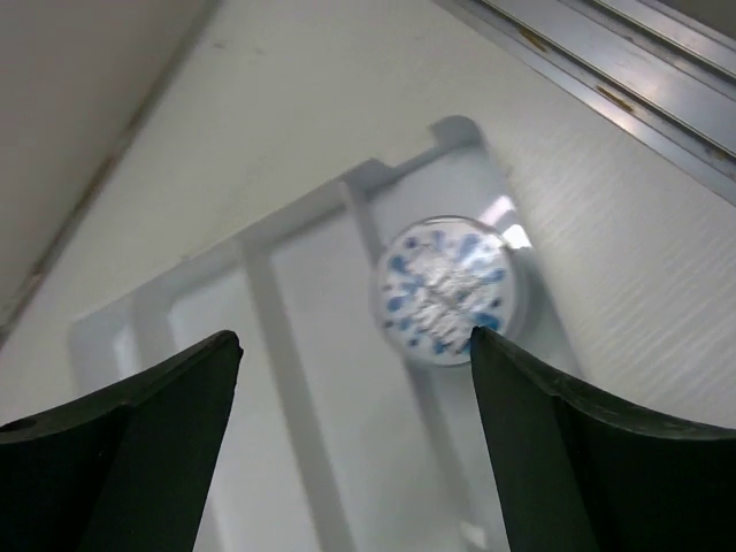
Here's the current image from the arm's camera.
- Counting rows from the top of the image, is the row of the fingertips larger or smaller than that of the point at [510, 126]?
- Larger.
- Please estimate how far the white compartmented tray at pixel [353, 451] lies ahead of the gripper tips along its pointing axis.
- 0.013 metres forward.
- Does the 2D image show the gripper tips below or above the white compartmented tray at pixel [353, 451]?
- Above.
